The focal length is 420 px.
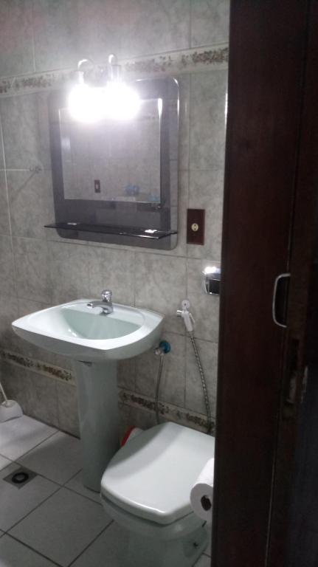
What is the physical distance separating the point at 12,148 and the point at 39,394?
1.38 meters

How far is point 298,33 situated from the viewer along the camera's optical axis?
0.54 meters

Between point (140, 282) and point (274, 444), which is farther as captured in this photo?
point (140, 282)

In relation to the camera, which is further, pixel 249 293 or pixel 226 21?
pixel 226 21

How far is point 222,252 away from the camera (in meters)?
0.67

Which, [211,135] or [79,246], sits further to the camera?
[79,246]

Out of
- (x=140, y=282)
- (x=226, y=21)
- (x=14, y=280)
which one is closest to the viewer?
(x=226, y=21)

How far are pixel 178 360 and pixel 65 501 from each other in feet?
2.74

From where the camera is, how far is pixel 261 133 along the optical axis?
0.58m

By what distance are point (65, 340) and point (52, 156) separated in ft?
3.02

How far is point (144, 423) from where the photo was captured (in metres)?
2.06

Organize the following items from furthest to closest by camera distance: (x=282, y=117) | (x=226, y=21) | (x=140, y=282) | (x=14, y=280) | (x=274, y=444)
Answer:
1. (x=14, y=280)
2. (x=140, y=282)
3. (x=226, y=21)
4. (x=274, y=444)
5. (x=282, y=117)

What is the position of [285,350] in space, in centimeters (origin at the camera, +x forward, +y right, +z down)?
(62, 19, 10)

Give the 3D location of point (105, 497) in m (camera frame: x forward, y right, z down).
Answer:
(1.40, -0.18, 0.72)

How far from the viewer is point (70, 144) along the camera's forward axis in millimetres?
1905

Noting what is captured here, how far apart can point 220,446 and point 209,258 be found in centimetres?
100

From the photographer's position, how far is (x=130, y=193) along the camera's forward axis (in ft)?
5.83

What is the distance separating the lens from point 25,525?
1.77 meters

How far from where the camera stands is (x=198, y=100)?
155 centimetres

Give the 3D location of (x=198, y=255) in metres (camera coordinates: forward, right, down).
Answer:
(1.69, 0.16, -0.11)

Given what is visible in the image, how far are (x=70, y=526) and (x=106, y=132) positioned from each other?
168 centimetres

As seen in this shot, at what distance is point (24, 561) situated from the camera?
160cm

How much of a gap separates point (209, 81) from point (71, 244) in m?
0.98
